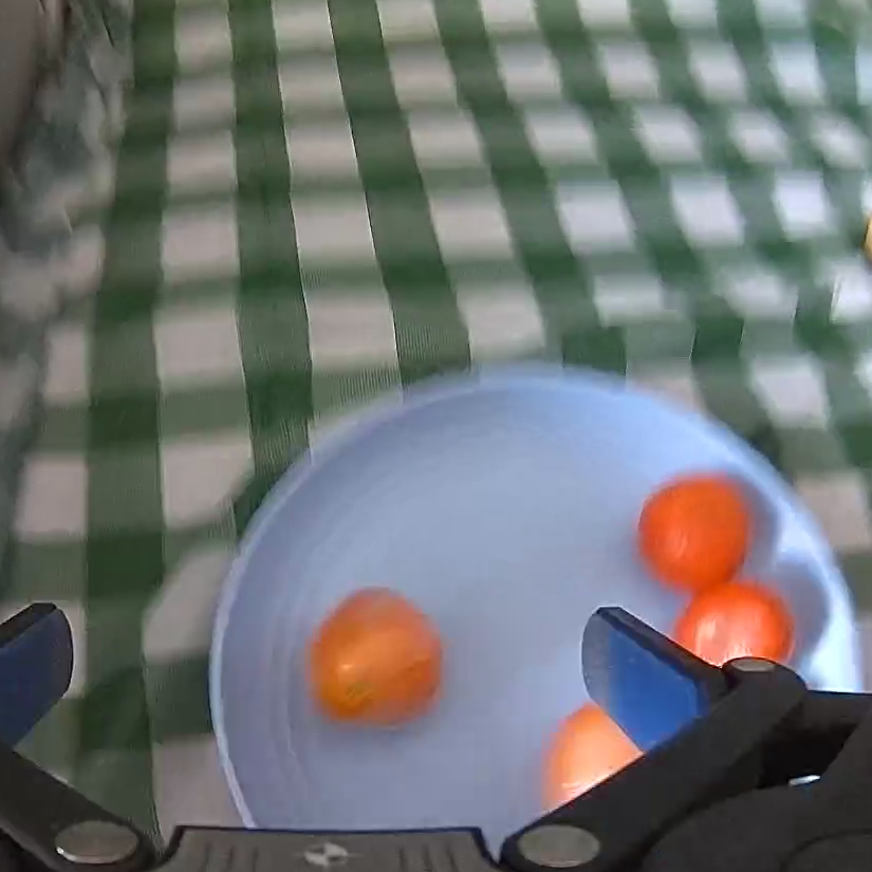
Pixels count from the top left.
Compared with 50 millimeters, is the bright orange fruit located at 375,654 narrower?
Yes.
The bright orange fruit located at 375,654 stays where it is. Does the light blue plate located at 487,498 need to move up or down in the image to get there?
Down.
